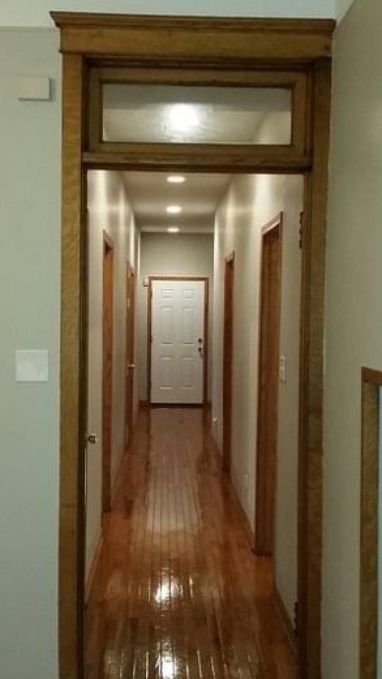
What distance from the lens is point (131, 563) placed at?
12.3ft

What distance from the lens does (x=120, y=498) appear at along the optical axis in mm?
5019

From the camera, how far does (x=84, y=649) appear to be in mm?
2555

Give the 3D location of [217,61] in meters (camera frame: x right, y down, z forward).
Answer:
(0.09, -1.00, 2.31)

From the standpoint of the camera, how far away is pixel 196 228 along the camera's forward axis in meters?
9.19

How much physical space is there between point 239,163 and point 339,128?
1.20 ft

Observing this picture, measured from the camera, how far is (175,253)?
9.57 metres

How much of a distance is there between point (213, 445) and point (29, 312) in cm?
503

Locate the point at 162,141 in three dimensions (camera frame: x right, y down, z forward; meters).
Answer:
(-0.11, -0.73, 2.36)

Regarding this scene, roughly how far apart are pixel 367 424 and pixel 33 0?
1.87 metres

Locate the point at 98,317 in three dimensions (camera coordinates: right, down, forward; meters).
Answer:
(-0.56, -0.13, 3.84)

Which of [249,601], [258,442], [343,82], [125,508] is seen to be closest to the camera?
[343,82]

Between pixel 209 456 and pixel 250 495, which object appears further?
pixel 209 456

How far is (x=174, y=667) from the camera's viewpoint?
8.79 ft

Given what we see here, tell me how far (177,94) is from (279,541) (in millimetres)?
2184

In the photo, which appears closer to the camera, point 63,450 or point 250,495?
point 63,450

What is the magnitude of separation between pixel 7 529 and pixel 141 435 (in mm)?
5163

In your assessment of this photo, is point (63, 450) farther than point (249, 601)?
No

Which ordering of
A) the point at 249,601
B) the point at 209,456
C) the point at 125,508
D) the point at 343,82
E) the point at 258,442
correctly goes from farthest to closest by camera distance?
the point at 209,456
the point at 125,508
the point at 258,442
the point at 249,601
the point at 343,82

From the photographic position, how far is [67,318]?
229 centimetres

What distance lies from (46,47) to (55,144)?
1.14 ft

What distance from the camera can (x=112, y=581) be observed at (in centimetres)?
350

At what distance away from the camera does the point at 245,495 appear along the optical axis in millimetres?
4478
